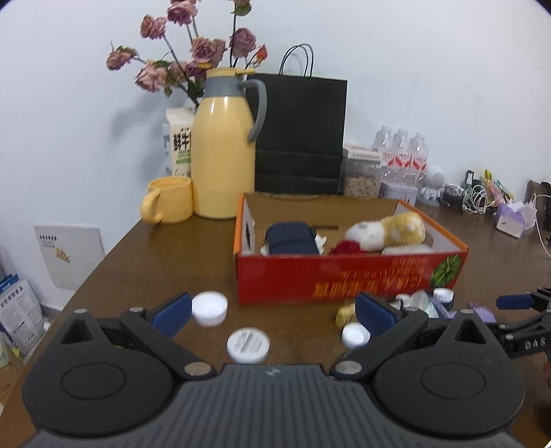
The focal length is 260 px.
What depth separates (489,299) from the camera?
0.295 metres

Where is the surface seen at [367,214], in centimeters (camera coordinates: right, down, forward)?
(19.2, -3.2, 50.4)

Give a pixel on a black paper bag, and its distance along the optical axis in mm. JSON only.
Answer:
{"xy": [300, 130], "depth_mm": 606}

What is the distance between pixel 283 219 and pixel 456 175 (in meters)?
0.740

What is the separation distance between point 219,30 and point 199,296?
0.717 meters

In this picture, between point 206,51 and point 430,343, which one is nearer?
point 430,343

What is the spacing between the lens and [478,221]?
0.632 metres

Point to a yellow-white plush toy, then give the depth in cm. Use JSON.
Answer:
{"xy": [389, 228], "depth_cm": 39.1}

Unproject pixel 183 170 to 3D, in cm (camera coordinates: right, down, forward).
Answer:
(-21.3, -14.1, 56.6)

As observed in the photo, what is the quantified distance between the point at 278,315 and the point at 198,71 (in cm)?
49.7

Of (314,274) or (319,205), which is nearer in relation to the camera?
(314,274)

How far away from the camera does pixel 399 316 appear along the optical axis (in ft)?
0.325

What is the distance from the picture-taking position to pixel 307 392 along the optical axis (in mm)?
51

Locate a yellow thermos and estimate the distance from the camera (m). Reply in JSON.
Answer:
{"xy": [224, 154], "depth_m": 0.480}

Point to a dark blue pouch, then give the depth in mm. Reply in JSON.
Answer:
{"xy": [293, 239], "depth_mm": 374}

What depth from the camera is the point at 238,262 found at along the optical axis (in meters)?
0.264

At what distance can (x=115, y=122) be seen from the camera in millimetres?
661

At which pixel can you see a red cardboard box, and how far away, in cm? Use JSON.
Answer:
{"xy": [344, 276], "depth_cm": 28.4}

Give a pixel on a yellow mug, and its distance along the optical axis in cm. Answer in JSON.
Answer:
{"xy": [169, 199], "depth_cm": 48.0}

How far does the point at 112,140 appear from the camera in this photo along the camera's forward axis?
26.97 inches

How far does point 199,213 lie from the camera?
0.534m

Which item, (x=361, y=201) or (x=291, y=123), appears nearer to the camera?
(x=361, y=201)

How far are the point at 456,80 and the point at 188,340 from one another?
104.4 cm
